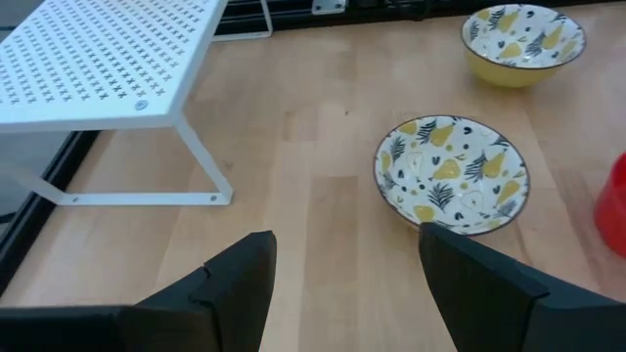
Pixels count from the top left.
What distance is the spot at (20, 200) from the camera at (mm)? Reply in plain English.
From where the picture was taken, the spot at (20, 200) is about 358 millimetres away.
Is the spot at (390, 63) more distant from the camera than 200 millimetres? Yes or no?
yes
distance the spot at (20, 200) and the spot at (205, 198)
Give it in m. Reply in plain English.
The estimated distance from the spot at (205, 198) to the spot at (20, 200) is 0.22 metres.
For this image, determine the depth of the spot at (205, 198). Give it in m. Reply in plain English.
From the viewpoint of this photo, the spot at (205, 198) is 0.34 metres away.
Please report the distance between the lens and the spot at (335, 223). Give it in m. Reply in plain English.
The spot at (335, 223) lies at roughly 0.31 metres from the camera.
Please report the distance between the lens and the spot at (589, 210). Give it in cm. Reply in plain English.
The range from the camera to the spot at (589, 210) is 28 centimetres.
